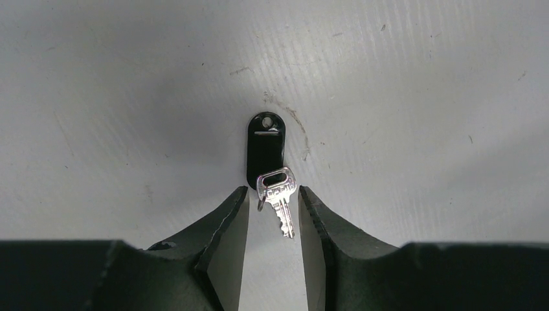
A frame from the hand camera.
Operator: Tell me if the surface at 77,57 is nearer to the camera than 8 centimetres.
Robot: no
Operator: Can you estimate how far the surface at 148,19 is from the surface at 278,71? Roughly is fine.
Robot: about 7 centimetres
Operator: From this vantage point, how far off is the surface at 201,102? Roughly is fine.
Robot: about 15 centimetres
